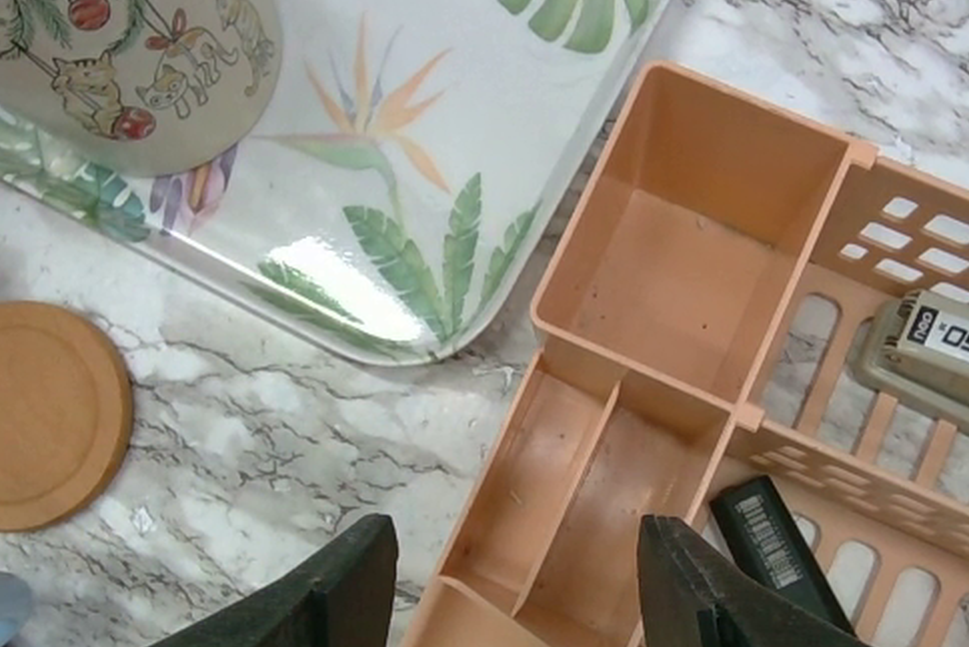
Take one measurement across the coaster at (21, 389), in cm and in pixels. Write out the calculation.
Real size ≈ 8.8 cm
Opposite edges: (20, 303), (20, 529)
Apparent size = 529 - 303 = 226 px
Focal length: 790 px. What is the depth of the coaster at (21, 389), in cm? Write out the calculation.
Depth = focal length × real size / apparent size = 790 × 8.8 / 226 = 30.8 cm
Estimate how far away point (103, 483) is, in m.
0.301
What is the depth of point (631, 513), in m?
0.290
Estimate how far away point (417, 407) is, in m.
0.303
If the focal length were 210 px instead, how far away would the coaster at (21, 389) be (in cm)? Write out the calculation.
Depth = focal length × real size / apparent size = 210 × 8.8 / 226 = 8.2 cm
